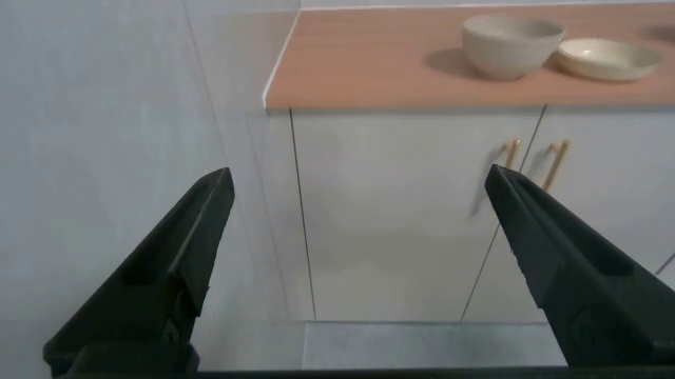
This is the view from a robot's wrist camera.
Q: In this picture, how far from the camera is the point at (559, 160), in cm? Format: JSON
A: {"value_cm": 54.6}
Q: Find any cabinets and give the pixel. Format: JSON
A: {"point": [381, 211]}
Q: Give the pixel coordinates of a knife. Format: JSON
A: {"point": null}
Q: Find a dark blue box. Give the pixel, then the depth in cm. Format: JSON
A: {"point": null, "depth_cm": null}
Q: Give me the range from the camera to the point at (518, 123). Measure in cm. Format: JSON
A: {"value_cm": 50.6}
